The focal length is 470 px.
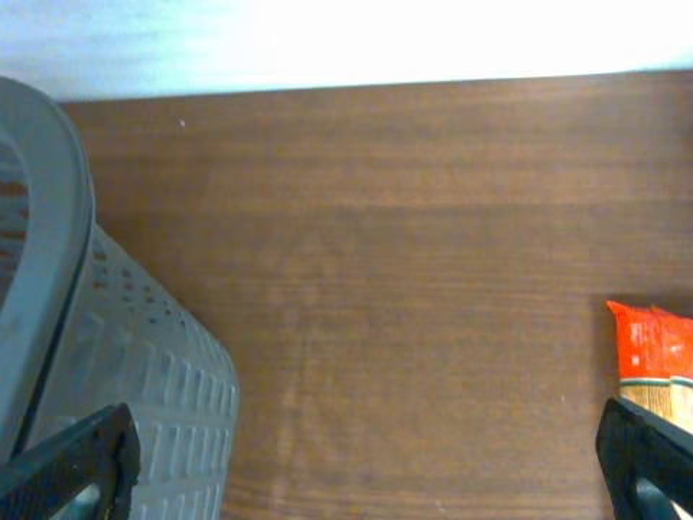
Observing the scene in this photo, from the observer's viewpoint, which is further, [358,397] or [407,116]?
[407,116]

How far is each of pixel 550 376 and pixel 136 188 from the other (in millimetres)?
447

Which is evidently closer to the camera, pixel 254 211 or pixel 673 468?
pixel 673 468

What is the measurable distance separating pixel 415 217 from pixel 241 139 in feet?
0.693

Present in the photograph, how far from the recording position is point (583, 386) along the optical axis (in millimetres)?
362

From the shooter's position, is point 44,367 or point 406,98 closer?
point 44,367

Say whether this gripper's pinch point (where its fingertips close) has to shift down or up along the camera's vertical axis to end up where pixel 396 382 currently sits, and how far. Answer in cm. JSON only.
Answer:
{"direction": "down", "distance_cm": 6.8}

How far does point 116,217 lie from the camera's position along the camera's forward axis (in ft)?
1.644

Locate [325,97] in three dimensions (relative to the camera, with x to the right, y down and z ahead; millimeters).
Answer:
(-22, -178, 516)

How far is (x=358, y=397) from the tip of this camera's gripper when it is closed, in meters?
0.305

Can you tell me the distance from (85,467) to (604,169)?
468mm

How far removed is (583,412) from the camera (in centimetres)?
35.5

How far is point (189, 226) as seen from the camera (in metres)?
0.482

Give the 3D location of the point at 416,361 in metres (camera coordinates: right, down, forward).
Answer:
(0.059, 0.086, 0.392)

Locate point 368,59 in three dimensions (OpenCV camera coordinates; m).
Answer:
(0.024, -0.207, 0.484)

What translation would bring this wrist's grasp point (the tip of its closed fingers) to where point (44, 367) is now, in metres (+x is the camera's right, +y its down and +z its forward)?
(-0.094, -0.002, 0.048)

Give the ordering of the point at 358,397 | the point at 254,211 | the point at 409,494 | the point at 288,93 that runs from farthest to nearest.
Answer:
the point at 288,93 → the point at 254,211 → the point at 358,397 → the point at 409,494

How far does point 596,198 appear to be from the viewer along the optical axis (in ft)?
1.375

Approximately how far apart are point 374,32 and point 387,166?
128 millimetres

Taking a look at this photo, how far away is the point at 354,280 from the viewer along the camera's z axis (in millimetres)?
429

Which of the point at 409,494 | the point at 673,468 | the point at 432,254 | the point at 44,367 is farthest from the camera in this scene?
the point at 432,254

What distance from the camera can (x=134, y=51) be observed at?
0.504 m

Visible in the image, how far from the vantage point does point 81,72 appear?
542 mm

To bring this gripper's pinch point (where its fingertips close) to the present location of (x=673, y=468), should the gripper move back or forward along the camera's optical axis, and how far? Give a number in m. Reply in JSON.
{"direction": "back", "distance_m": 0.025}

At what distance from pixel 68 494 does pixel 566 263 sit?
40.4 cm

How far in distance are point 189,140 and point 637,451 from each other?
52.4 cm

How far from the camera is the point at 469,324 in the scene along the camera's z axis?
396mm
